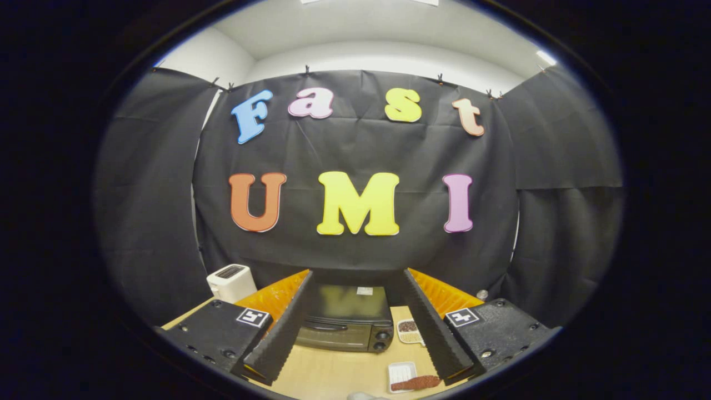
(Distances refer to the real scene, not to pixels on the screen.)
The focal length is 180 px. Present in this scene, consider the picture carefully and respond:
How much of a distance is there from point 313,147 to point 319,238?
47.2 centimetres

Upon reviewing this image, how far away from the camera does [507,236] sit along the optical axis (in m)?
0.72

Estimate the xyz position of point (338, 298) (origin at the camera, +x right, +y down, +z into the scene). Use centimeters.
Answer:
(-6.9, 33.6, 46.9)

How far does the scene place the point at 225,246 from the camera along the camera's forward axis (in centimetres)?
68.5

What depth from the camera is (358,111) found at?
0.78 meters

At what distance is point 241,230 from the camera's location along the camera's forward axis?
71.1cm

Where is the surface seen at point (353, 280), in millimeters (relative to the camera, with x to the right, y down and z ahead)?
(-34, 394, 724)

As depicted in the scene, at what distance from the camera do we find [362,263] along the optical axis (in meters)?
0.73

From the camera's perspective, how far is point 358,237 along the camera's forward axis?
752 millimetres

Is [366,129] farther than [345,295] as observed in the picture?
Yes

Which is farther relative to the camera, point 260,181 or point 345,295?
point 260,181

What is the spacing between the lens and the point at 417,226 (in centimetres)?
75.6

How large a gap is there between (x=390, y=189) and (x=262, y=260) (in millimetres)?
705

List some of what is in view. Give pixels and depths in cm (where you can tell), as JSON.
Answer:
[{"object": "small white rectangular tray", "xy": [401, 376]}, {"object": "white plastic pop-up toaster", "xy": [230, 281], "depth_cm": 46.7}, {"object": "pale wooden tabletop", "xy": [333, 375]}]

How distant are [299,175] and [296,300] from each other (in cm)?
74.0

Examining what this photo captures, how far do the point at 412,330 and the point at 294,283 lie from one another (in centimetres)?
62.1

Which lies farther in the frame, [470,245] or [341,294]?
[470,245]

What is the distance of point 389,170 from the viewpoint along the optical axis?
784 millimetres
